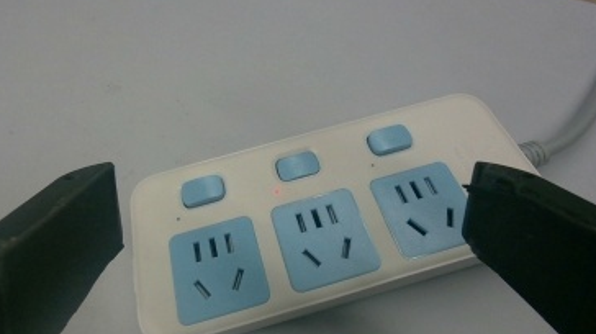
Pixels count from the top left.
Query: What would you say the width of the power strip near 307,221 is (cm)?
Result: 7.0 cm
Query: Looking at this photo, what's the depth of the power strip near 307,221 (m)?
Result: 0.140 m
